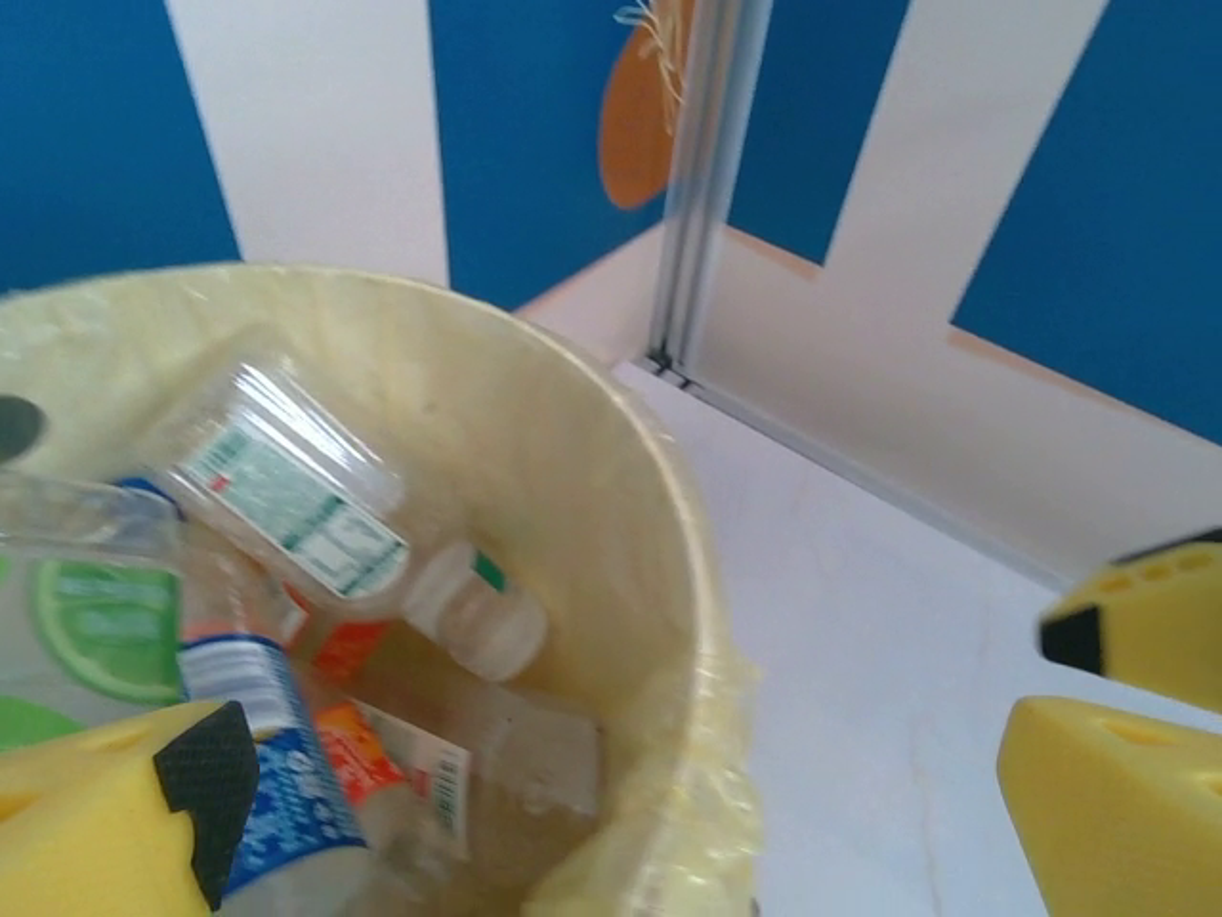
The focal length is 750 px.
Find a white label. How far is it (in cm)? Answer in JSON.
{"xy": [329, 535], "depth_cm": 25.3}
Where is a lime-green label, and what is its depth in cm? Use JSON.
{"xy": [104, 616], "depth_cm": 17.7}
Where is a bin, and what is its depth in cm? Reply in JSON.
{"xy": [579, 491], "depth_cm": 24.7}
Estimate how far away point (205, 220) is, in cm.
32.5
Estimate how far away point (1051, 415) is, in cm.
57.0
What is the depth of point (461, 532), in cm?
31.4
